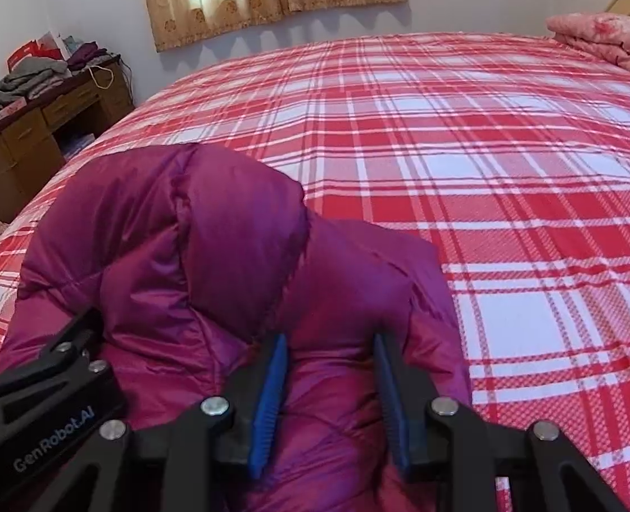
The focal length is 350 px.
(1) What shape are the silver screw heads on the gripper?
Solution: Round
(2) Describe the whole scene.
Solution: A black gripper with blue pads is at a puffy magenta quilted garment on a bed with a red-and-white plaid cover. Behind the bed are a pale wall and the bottom of a patterned tan curtain. A wooden desk piled with clothes and other items stands at the left.
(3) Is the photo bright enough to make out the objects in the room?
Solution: Yes, the room is lit well enough to see the main objects clearly.
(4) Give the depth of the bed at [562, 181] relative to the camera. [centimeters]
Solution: 21.4
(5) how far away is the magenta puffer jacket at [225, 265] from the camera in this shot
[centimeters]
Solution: 11.4
